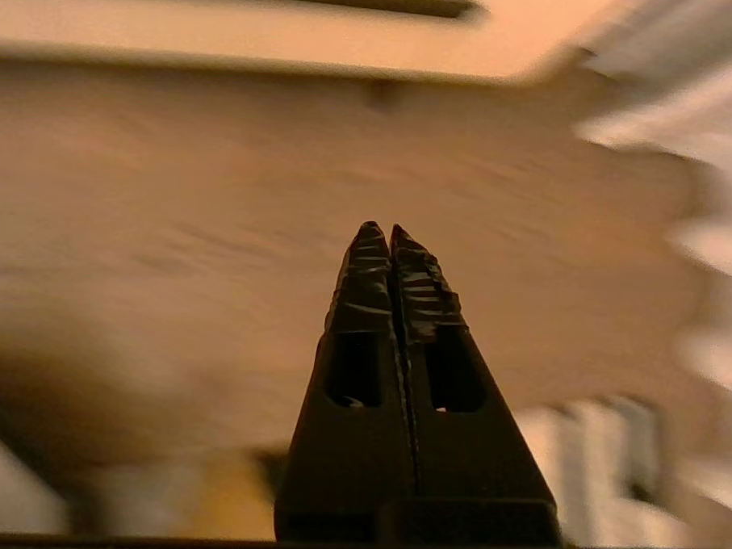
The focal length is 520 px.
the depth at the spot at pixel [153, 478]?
~598 mm.
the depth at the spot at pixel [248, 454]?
~629 mm.
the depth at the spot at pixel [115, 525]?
~576 mm.
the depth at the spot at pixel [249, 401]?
~640 mm.
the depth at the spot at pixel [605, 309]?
~798 mm.
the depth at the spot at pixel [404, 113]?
~756 mm.
